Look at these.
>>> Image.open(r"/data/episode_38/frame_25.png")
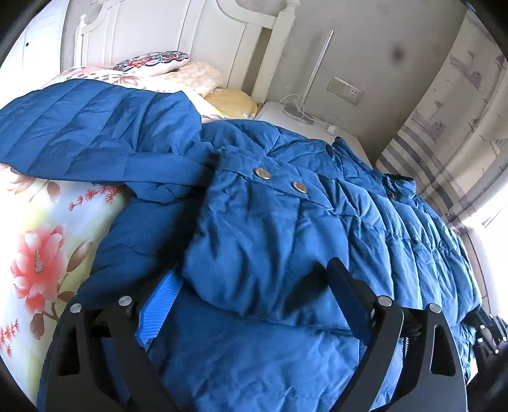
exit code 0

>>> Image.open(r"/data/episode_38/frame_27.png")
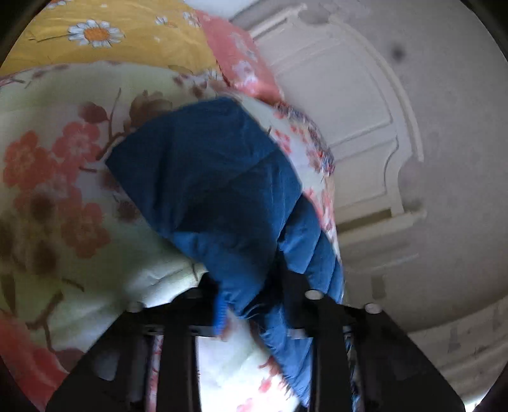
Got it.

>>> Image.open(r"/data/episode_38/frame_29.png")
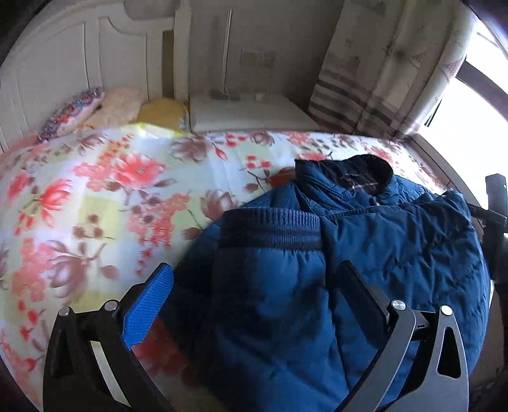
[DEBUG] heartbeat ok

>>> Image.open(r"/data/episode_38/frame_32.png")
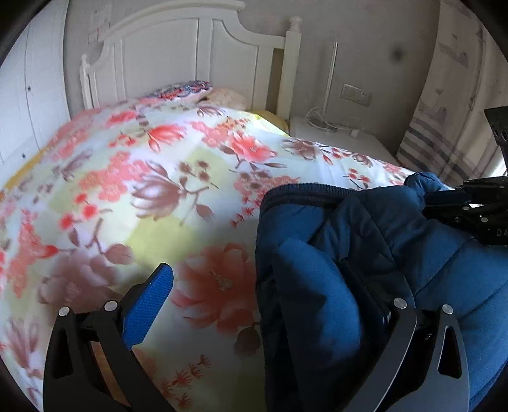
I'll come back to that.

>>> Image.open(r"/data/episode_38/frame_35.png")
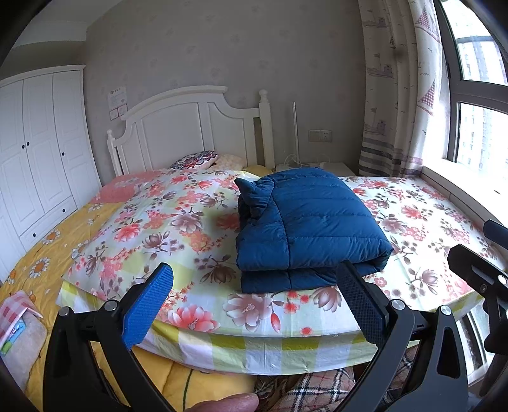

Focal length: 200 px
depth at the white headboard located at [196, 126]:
132.1 cm
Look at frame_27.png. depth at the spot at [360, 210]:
88.9 cm
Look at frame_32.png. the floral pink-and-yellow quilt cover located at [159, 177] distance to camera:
17.7 cm
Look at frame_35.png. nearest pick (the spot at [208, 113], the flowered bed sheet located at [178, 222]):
the flowered bed sheet located at [178, 222]
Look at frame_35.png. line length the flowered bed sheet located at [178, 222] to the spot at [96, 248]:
23.9 cm
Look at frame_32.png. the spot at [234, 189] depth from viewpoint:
22.1 cm
